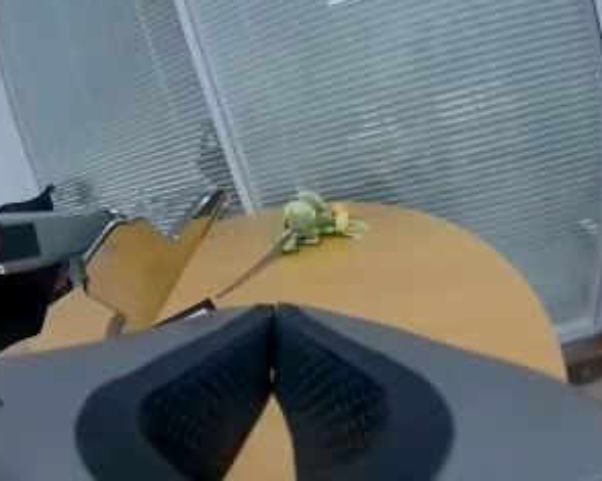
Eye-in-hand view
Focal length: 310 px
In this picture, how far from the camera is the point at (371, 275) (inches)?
Close to 20.3 inches.
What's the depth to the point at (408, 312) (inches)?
That's 16.6 inches.
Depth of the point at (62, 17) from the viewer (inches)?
Estimated at 29.6 inches.
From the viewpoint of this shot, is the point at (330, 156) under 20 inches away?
No.
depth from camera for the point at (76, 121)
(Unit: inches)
Around 38.3 inches.
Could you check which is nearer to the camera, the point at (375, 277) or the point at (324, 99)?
Pretty sure it's the point at (375, 277).
